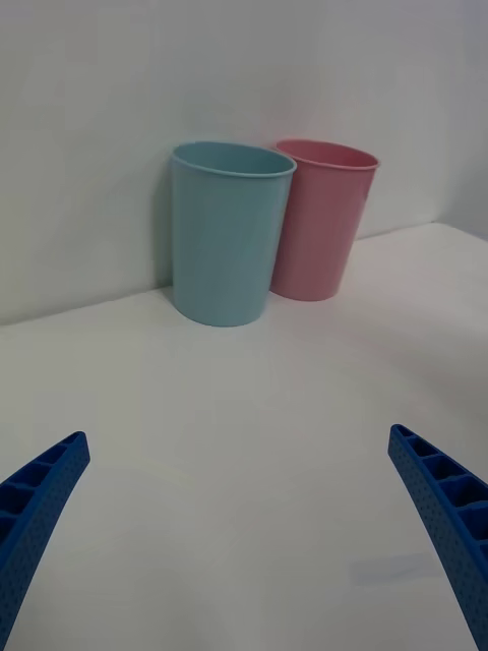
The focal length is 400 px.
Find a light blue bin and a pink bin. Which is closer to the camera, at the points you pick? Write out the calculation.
Light blue bin: pixel (228, 216), depth: about 49.5 cm
Pink bin: pixel (327, 195), depth: about 57.0 cm
Compare the depths: 49.5 < 57.0
Closer to the camera: light blue bin
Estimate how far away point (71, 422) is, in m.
0.431
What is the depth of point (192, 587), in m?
0.305
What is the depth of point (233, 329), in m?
0.598
